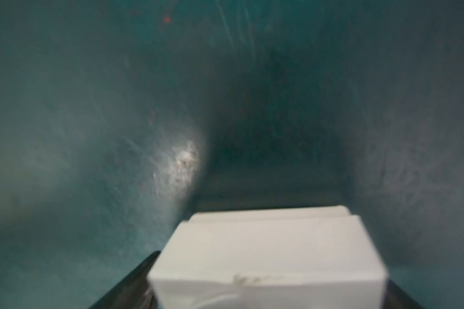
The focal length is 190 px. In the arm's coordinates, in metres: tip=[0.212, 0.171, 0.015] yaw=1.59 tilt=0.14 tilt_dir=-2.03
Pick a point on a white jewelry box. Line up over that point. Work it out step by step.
White jewelry box: at (268, 253)
Spot straight below the gripper: (254, 252)
Gap right in the picture ≈ 0.008 m
Gap up in the picture ≈ 0.027 m
Picture right, in the arm's axes = (cos(yaw), sin(yaw)) = (cos(1.59), sin(1.59)) = (-0.019, 1.000)
Picture up, in the arm's axes = (-sin(yaw), cos(yaw)) = (-1.000, -0.019)
Move = gap right * picture right + gap up * picture up = 0.008 * (-0.019, 1.000) + 0.027 * (-1.000, -0.019) = (-0.027, 0.007) m
Goal = tip + move = (0.212, 0.171) + (-0.027, 0.007) = (0.185, 0.178) m
Length of the move = sqrt((-0.027)^2 + 0.007^2) = 0.028 m
Lined up already (within 0.02 m)? 0.028 >= 0.02, so no
